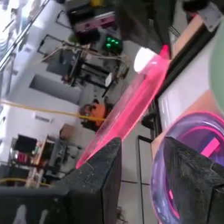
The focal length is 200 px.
The purple plate at pixel 200,156 is located 3.5 centimeters from the end effector's fingertips.
